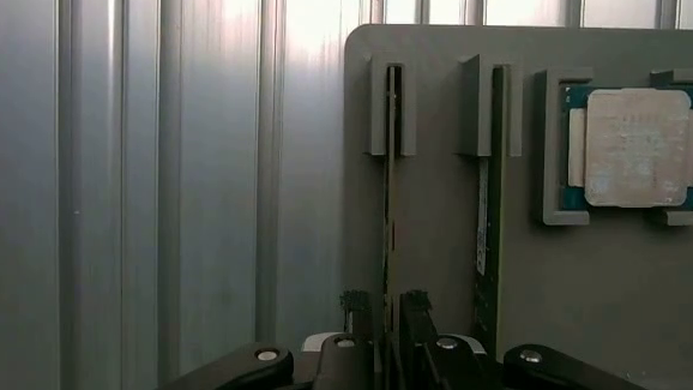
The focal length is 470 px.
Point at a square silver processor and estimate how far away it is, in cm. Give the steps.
Position in the image: (642, 131)
Edges: (640, 89), (640, 207)
Apparent size = 207 − 89 = 118 px
Actual size ≈ 4.3 cm
Depth = focal length × actual size / apparent size = 470 × 4.3 / 118 = 17.1 cm
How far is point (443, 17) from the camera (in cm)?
18.7
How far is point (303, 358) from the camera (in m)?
0.11
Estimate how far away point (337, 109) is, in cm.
18.7
